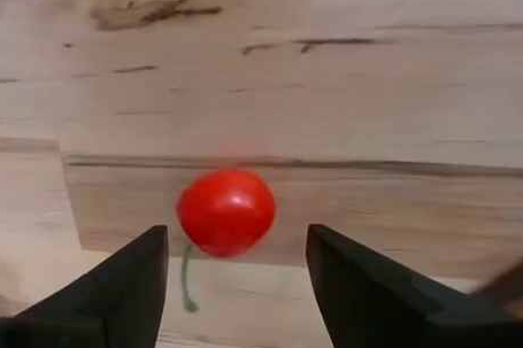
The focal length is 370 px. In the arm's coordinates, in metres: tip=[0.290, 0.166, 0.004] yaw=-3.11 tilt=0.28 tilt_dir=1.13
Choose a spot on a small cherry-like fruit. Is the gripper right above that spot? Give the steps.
Small cherry-like fruit: at (224, 211)
Going straight down, the gripper lands at: (243, 239)
Gap right in the picture: about -0.006 m
Gap up in the picture: about 0.012 m
Picture right, in the arm's axes = (cos(yaw), sin(yaw)) = (cos(-3.11), sin(-3.11)) = (-1.000, -0.032)
Picture up, in the arm's axes = (-sin(yaw), cos(yaw)) = (0.032, -1.000)
Move = gap right * picture right + gap up * picture up = -0.006 * (-1.000, -0.032) + 0.012 * (0.032, -1.000) = (0.006, -0.012) m
Goal = tip + move = (0.290, 0.166) + (0.006, -0.012) = (0.296, 0.154) m
Distance to move = sqrt(0.006^2 + (-0.012)^2) = 0.013 m
Lined up (within 0.02 m)? 0.013 < 0.02, so yes
